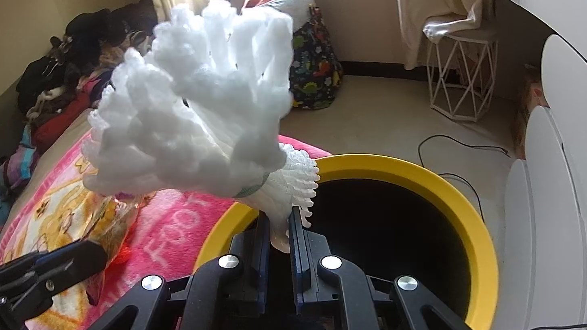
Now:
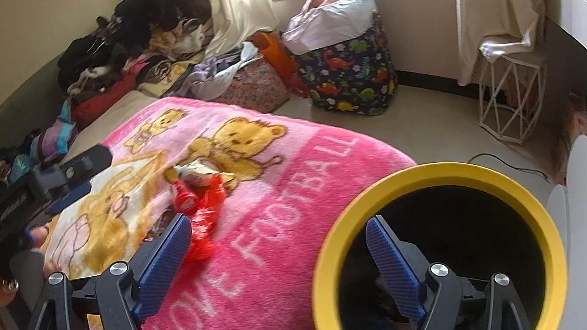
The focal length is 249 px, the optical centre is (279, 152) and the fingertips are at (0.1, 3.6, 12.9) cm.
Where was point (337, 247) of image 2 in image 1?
[216, 247]
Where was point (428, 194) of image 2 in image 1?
[337, 186]
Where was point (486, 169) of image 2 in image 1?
[395, 160]
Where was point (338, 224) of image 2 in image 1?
[218, 224]
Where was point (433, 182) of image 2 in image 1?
[339, 175]
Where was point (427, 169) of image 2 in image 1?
[332, 162]
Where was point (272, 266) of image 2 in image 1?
[173, 267]
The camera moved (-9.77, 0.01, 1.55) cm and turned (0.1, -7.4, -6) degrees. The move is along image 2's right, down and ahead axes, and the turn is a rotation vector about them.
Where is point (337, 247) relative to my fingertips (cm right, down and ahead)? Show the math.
In image 1: (216, 247)
Lens distortion: too large to triangulate
Depth ~ 21.8 cm
Right of the camera ~ 5.6 cm
Down from the camera ~ 9.0 cm
Offset = (right, down, depth) - fingertips = (5.6, 9.0, 21.8) - (0.1, 3.6, 12.9) = (5.5, 5.4, 8.9) cm
Between the fingers? no
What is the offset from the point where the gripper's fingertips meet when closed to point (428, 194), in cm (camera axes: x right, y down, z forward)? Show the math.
In image 1: (337, 186)
Lens distortion: too large to triangulate
Depth ~ 25.2 cm
Right of the camera ~ 17.6 cm
Down from the camera ~ 4.9 cm
Offset = (right, down, depth) - fingertips = (17.6, 4.9, 25.2) - (0.1, 3.6, 12.9) = (17.5, 1.3, 12.3) cm
Between the fingers? no
